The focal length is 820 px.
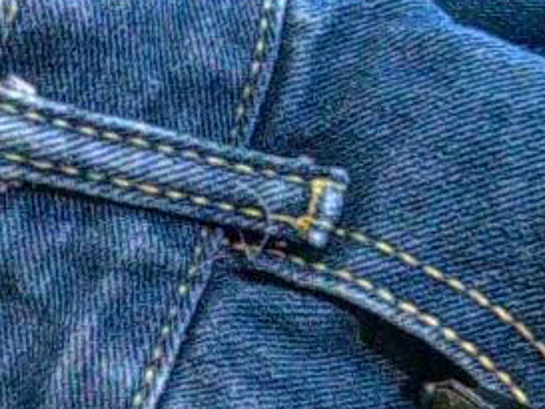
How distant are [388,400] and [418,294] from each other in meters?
0.016

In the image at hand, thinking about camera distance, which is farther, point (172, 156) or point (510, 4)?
point (510, 4)

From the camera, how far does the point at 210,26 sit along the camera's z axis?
12.6 centimetres

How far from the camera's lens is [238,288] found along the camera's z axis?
0.116 meters

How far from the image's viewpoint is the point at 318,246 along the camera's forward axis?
118 mm

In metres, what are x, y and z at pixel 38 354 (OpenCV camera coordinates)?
(-0.033, 0.021, 0.112)

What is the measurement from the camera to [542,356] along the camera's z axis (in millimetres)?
115

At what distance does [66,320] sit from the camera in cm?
11.5

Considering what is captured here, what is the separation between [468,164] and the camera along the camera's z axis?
0.391ft

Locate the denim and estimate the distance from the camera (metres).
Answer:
(284,314), 0.116 metres

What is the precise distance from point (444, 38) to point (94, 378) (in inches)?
2.65

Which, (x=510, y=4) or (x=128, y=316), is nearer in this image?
(x=128, y=316)

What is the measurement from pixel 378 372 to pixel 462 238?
0.022 meters

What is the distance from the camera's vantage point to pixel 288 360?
113 mm

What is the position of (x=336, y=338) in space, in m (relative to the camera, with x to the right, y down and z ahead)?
(0.009, 0.019, 0.117)

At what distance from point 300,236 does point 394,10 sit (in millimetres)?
34

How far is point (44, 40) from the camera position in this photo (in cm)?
12.3
